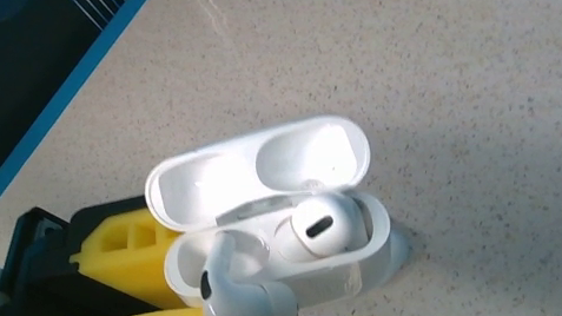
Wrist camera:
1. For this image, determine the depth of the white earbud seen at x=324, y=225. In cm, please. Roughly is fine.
Relative to the camera, the white earbud seen at x=324, y=225 sits at a depth of 11 cm.
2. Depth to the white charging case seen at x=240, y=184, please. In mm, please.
From the lens, the white charging case seen at x=240, y=184 is about 122 mm away.
